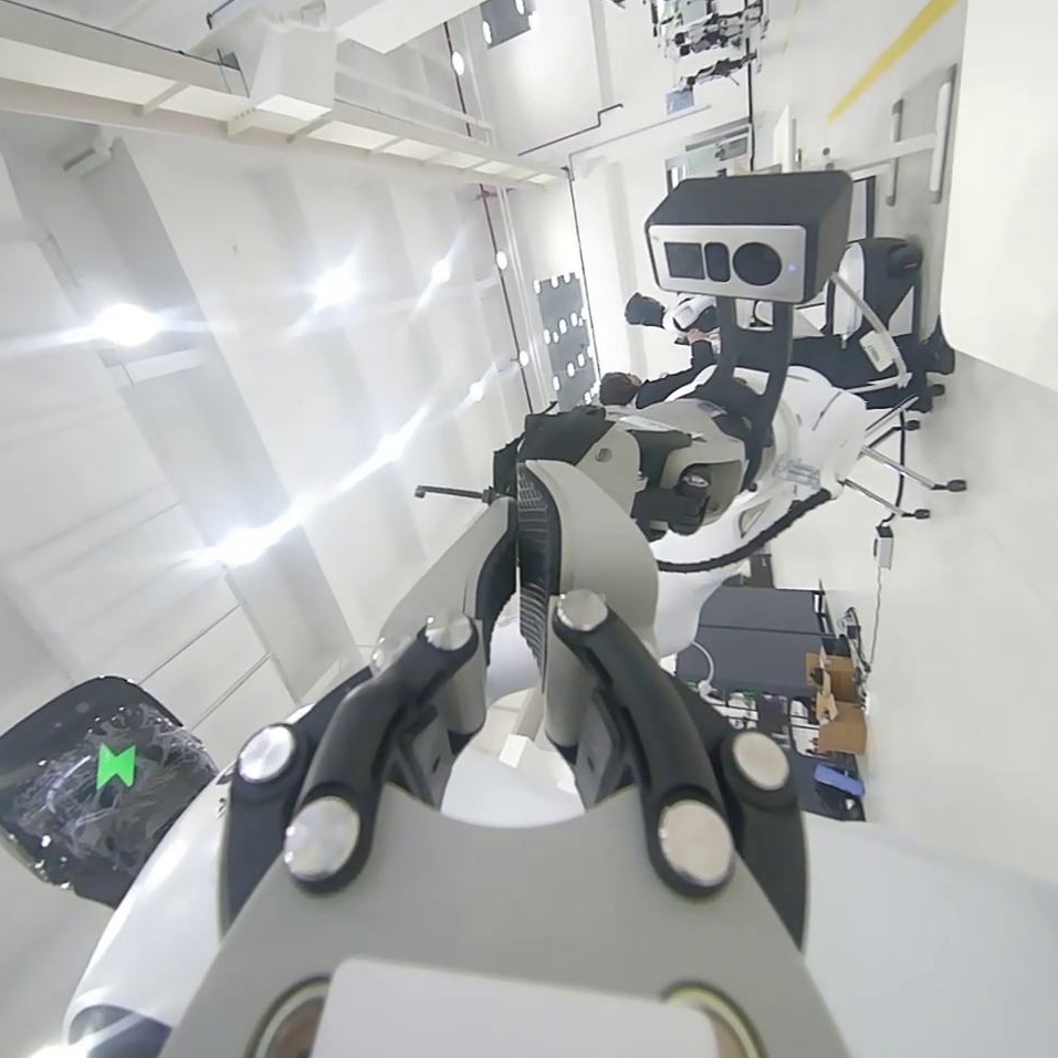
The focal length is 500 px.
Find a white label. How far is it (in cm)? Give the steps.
Position in the image: (408, 1037)
Endpoints: (318, 1035), (713, 1035)
Apparent size = 713 − 318 = 395 px
Actual size ≈ 3.6 cm
Distance = focal length × actual size ÷ apparent size = 500 × 3.6 ÷ 395 = 4.6 cm
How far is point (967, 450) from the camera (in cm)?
203.0
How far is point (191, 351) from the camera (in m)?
4.32
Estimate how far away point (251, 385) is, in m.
4.60
